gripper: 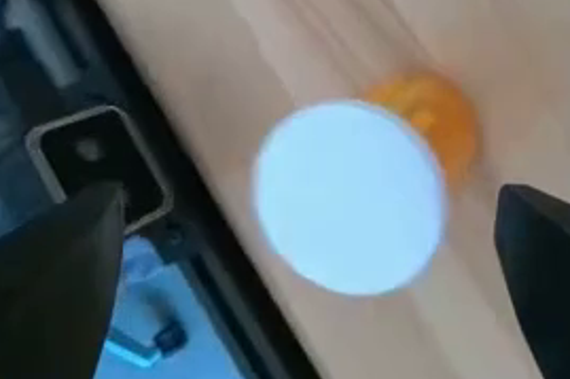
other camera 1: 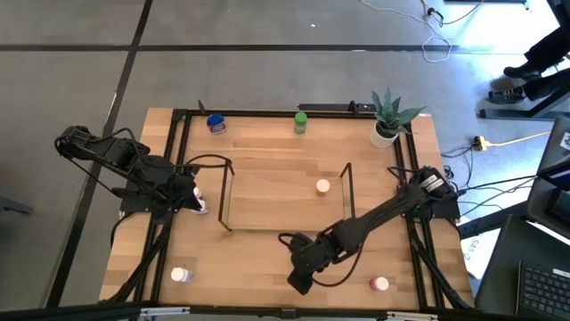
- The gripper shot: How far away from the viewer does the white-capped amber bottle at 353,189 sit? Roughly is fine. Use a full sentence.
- The image puts the white-capped amber bottle at 353,189 at a depth of 16 centimeters.
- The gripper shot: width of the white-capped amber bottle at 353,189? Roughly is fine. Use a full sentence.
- The true width of the white-capped amber bottle at 353,189 is 4 centimeters.
